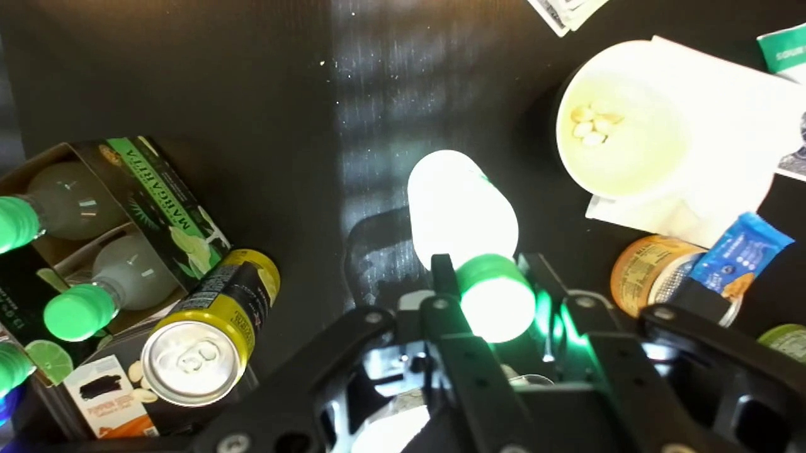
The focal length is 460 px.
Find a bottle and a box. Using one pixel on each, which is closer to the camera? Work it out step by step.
Bottle: pixel (133, 284), depth ≈ 27.8 cm
Box: pixel (127, 162), depth ≈ 30.9 cm
Comparison: 27.8 < 30.9
Closer: bottle
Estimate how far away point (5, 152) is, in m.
0.363
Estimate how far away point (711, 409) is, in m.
0.107
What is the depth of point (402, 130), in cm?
39.0
